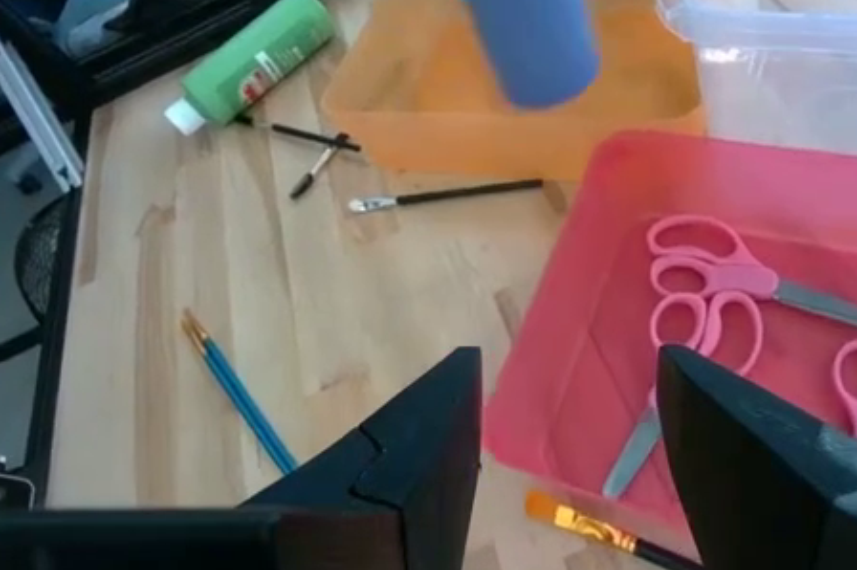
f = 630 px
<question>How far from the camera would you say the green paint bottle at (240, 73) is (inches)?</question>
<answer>20.8 inches</answer>
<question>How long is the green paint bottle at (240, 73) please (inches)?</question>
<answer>6.3 inches</answer>
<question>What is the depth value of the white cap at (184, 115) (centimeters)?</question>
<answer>52.7 centimeters</answer>
